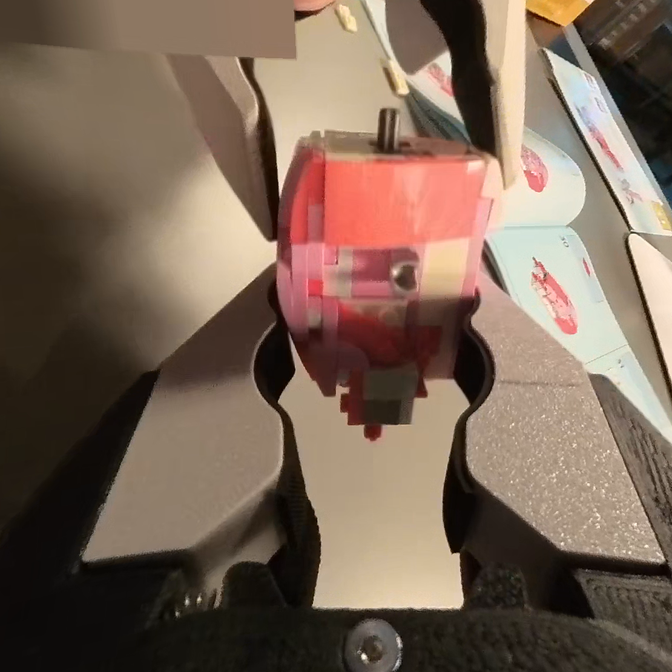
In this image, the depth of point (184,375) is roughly 9.6 centimeters.
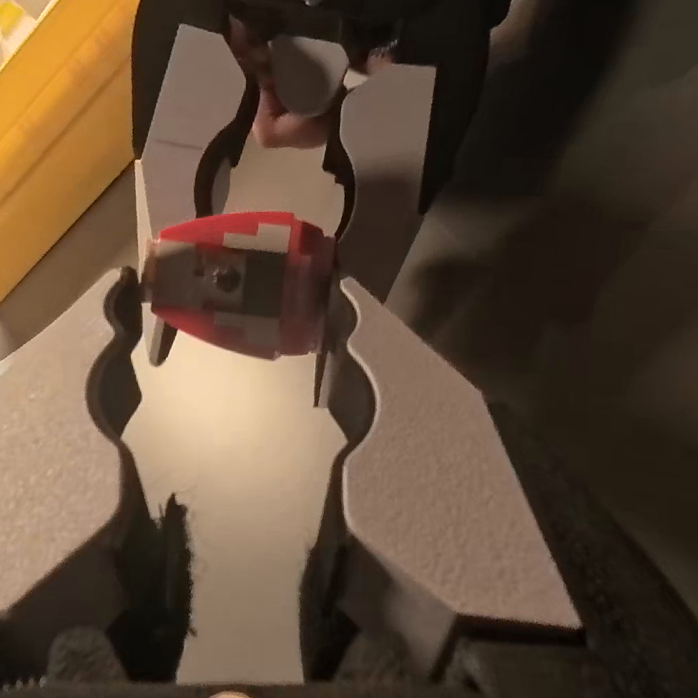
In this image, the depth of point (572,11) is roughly 25.0 centimeters.
